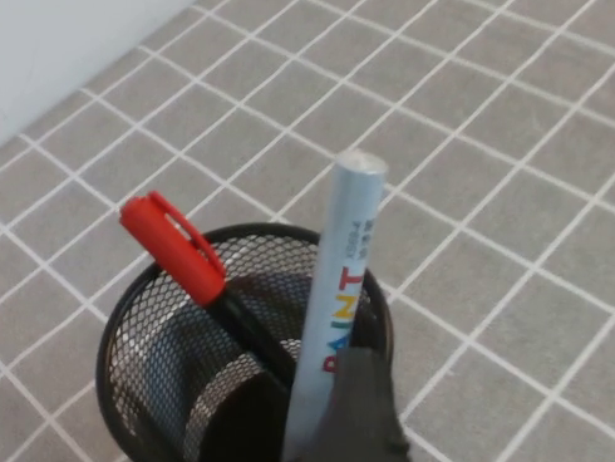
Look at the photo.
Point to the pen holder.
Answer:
(x=137, y=363)
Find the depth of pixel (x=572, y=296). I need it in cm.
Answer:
approx. 33.4 centimeters
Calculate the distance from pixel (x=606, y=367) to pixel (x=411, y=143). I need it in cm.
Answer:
approx. 15.5 centimeters
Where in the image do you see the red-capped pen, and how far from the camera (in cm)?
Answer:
(x=171, y=247), 23.9 centimeters
